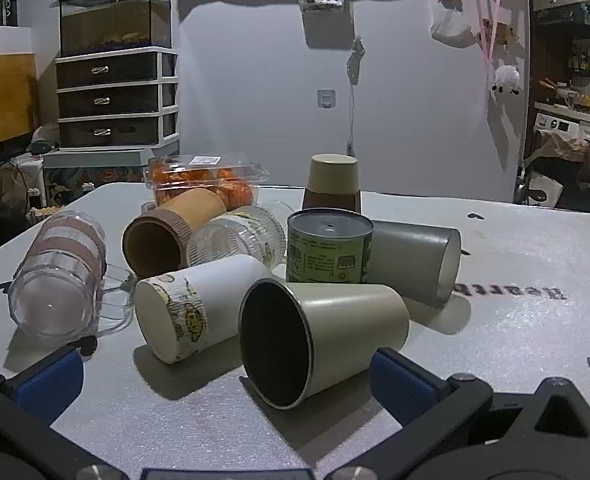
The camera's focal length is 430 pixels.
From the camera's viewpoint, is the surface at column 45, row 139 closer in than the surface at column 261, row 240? Nope.
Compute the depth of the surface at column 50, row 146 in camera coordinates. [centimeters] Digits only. 115.8
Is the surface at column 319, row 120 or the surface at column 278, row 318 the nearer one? surface at column 278, row 318
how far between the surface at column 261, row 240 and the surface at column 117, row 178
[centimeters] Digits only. 87.3
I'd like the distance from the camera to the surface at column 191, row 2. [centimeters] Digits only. 119.8
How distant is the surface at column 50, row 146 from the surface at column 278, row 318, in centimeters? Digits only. 118.1
